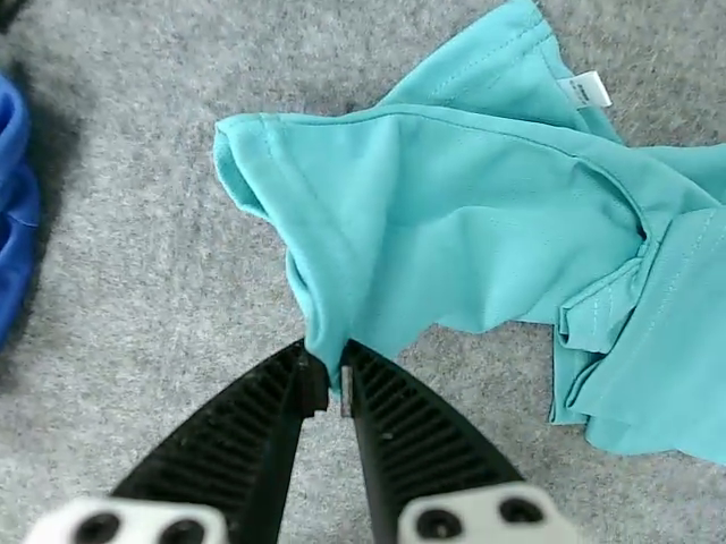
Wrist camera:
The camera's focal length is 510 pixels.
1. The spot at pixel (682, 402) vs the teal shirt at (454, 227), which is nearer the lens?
the teal shirt at (454, 227)
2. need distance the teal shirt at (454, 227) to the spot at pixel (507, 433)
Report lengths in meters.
about 0.132 m
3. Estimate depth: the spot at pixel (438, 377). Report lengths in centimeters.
about 23.9 cm
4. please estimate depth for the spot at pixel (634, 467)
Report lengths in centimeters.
about 25.9 cm
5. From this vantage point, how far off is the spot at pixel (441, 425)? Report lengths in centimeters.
about 9.8 cm
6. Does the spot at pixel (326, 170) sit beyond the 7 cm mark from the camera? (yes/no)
yes
